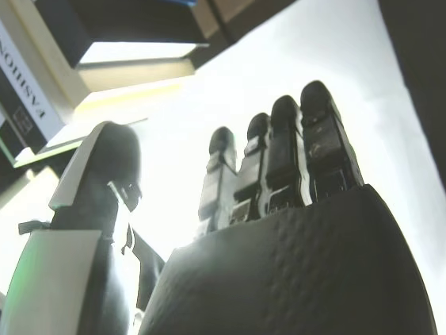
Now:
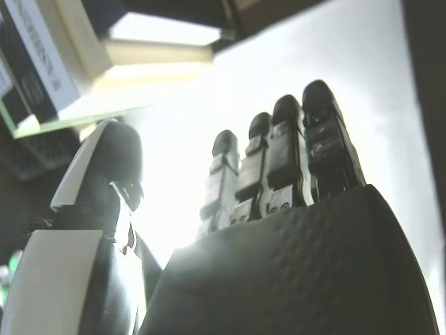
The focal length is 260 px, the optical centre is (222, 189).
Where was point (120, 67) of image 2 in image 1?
[98, 92]
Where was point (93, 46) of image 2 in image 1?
[69, 74]
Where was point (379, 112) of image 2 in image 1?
[369, 101]
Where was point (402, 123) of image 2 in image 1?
[394, 109]
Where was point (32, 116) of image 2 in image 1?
[27, 148]
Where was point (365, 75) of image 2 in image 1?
[349, 66]
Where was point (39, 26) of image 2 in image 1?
[19, 62]
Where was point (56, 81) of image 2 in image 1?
[40, 110]
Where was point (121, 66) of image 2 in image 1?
[99, 91]
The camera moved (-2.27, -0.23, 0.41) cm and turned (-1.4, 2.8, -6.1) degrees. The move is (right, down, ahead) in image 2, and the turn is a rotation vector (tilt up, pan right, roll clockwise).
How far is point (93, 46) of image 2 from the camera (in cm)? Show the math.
Match in image 1: (69, 74)
Lens distortion: small
Without the rotation = (69, 74) rotated by (1.4, -2.8, 6.1) degrees = (64, 46)
Shift in x = 64 − 93 = -29 px
Pixels from centre = 64 − 222 = -158 px
Depth = (focal length × move right − pixels from centre × move ahead) ÷ shift = (260 × (-2.27) − (-158) × 0.41) ÷ (-29) = (-590.2 − (-64.78)) ÷ (-29) = -525.42 ÷ (-29) = 18.1 cm
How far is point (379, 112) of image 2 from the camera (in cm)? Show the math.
Match in image 1: (369, 101)
Lens distortion: small
Without the rotation = (369, 101) rotated by (1.4, -2.8, 6.1) degrees = (362, 112)
Shift in x = 362 − 379 = -17 px
Pixels from centre = 362 − 222 = 140 px
Depth = (focal length × move right − pixels from centre × move ahead) ÷ shift = (260 × (-2.27) − 140 × 0.41) ÷ (-17) = (-590.2 − 57.4) ÷ (-17) = -647.6 ÷ (-17) = 38.1 cm
